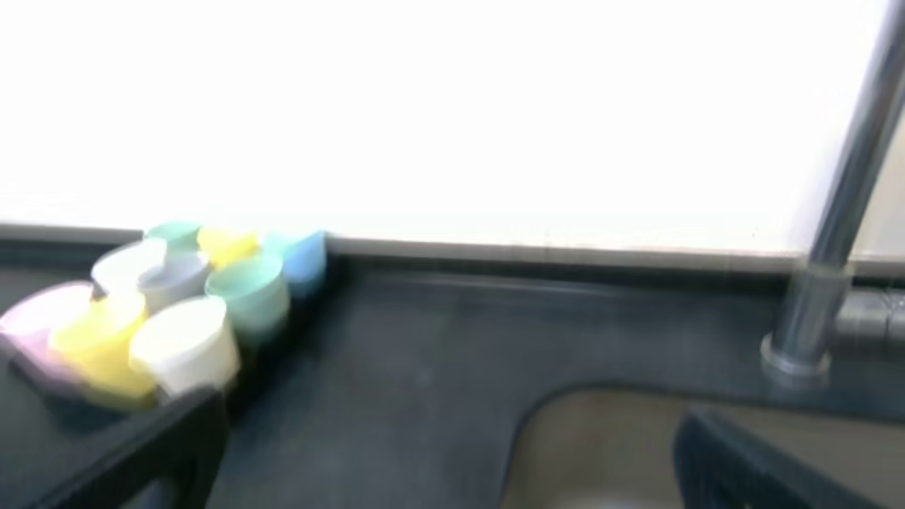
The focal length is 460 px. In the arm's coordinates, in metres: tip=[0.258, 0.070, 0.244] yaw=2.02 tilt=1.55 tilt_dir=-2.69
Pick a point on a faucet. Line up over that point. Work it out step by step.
Faucet: pixel (835, 212)
Where the gripper would land: below the picture
Gap right in the picture ≈ 0.261 m
Gap up in the picture ≈ 0.239 m
Picture right, in the arm's axes = (cos(yaw), sin(yaw)) = (cos(2.02), sin(2.02)) = (-0.434, 0.901)
Picture up, in the arm's axes = (-sin(yaw), cos(yaw)) = (-0.901, -0.434)
Move = gap right * picture right + gap up * picture up = 0.261 * (-0.434, 0.901) + 0.239 * (-0.901, -0.434) = (-0.329, 0.131) m
Goal = tip + move = (0.258, 0.070) + (-0.329, 0.131) = (-0.071, 0.201) m
Distance to move = sqrt((-0.329)^2 + 0.131^2) = 0.354 m
Lined up before moving (within 0.02 m)? 0.354 >= 0.02, so no
